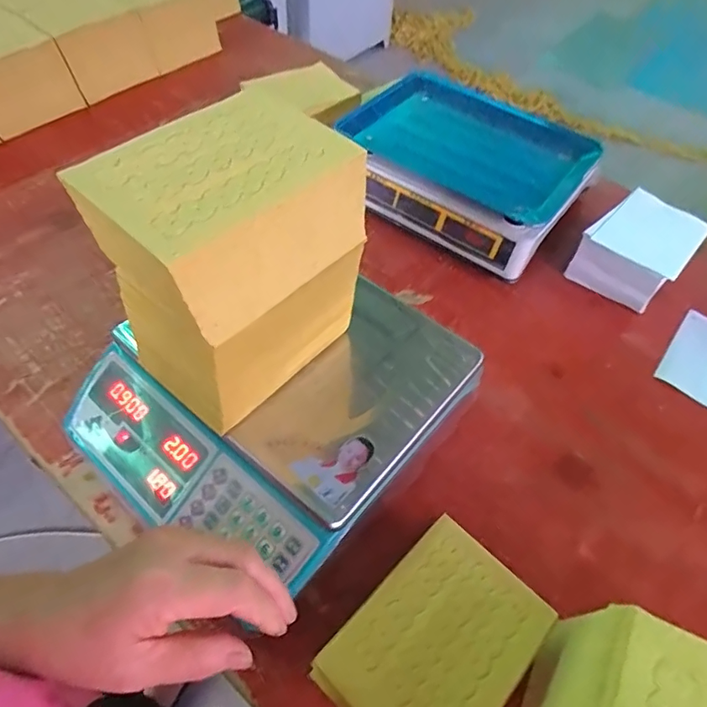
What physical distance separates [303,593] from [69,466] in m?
0.270

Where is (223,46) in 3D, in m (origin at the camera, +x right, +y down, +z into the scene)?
(-0.288, -0.681, 1.112)

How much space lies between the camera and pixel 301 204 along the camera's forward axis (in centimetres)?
32.5

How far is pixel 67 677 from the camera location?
248 mm

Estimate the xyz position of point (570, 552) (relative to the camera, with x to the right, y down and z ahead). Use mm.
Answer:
(210, 193, 484)

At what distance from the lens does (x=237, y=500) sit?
42.9 centimetres

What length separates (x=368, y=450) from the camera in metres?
0.426

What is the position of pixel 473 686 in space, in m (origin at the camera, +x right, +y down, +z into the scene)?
(0.088, 0.245, 0.369)

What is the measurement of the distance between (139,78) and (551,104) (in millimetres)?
2237

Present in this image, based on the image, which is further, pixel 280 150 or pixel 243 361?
pixel 243 361

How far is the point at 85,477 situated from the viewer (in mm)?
501

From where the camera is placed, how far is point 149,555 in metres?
0.261

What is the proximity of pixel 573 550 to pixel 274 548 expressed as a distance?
0.289m

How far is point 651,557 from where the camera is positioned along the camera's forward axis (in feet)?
1.579

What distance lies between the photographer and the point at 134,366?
0.481m

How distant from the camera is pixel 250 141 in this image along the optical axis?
1.127 feet

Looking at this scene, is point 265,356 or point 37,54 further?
point 37,54

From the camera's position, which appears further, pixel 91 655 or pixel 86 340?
pixel 86 340

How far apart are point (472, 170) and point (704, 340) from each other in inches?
15.26

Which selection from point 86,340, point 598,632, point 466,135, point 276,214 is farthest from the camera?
point 466,135

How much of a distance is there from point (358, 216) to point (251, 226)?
0.332 feet

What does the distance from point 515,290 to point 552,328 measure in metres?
0.075

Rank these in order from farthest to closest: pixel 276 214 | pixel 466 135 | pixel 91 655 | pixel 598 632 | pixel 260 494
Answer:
pixel 466 135, pixel 260 494, pixel 598 632, pixel 276 214, pixel 91 655
